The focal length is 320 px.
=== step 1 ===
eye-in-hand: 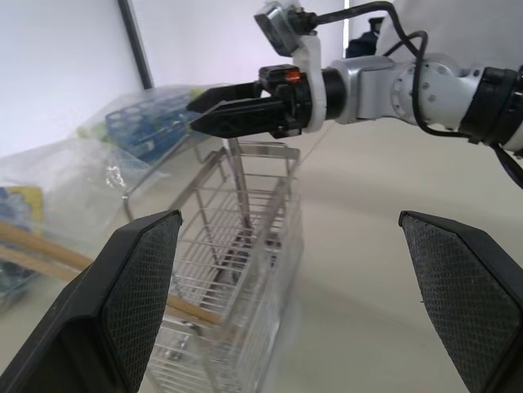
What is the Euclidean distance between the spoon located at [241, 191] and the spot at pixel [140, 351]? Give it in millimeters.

268 mm.

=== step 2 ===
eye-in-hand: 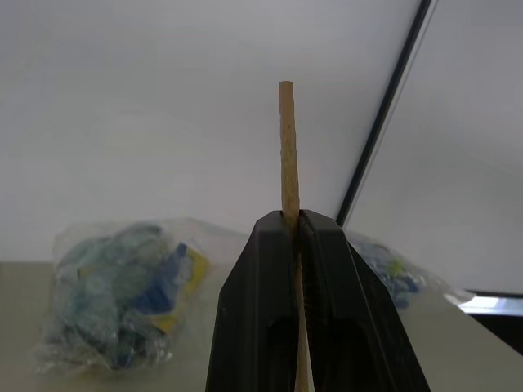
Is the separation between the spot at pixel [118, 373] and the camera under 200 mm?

No.

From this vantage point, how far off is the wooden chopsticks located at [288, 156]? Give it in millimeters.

103 mm.

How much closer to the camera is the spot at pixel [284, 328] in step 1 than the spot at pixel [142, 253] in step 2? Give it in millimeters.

146 mm.

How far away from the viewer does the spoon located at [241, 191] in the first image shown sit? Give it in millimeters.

334 mm.

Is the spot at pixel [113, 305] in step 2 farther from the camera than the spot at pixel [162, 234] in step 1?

Yes.

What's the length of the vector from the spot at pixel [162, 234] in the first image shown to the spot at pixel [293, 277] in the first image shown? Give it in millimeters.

292 mm.

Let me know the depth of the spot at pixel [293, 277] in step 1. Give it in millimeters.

360 mm.

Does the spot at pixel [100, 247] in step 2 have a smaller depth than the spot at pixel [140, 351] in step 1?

No.

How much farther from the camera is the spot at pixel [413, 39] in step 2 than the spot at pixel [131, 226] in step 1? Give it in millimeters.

603 mm.

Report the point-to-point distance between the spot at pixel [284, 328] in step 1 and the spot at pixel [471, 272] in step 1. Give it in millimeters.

268 mm.

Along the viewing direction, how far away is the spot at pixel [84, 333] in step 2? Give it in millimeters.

357 mm.

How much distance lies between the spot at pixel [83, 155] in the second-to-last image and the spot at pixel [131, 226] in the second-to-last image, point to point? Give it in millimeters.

543 mm.

